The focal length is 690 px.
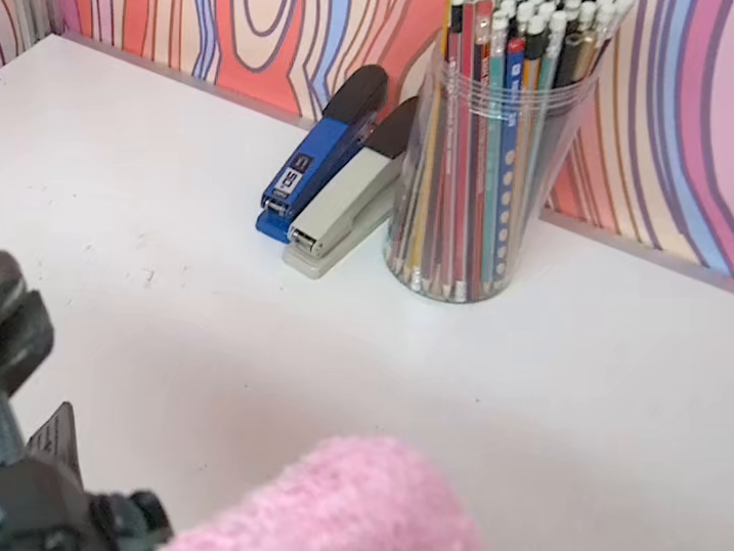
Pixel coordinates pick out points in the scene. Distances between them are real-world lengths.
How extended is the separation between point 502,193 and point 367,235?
0.12 meters

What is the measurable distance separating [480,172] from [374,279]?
0.353 ft

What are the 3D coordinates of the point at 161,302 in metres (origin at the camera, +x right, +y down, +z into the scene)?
(-0.145, 0.017, 0.476)

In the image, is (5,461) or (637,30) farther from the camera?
(637,30)

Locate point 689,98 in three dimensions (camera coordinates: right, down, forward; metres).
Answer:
(0.187, -0.102, 0.547)

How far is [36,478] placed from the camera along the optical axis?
0.08 meters

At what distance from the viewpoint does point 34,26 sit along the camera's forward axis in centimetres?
70.7

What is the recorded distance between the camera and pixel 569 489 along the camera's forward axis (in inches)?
17.20

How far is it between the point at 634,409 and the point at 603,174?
0.588ft

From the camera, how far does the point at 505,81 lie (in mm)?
410

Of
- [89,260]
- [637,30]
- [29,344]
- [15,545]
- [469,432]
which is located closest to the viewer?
[15,545]

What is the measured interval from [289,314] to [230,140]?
19.6 centimetres

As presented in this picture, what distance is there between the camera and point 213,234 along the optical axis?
20.90 inches

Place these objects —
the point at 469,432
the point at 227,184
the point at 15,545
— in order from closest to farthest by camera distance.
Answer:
the point at 15,545
the point at 469,432
the point at 227,184

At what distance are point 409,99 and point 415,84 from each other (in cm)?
5.5

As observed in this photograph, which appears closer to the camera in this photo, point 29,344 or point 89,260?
point 29,344

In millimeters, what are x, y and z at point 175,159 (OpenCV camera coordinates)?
(-164, -95, 585)

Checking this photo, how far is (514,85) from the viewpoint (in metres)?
0.41

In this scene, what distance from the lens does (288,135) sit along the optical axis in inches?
24.66

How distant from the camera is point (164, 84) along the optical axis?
65.5cm

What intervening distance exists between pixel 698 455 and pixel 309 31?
39.5cm

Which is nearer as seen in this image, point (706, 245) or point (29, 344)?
point (29, 344)

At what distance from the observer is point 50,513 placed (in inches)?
3.04
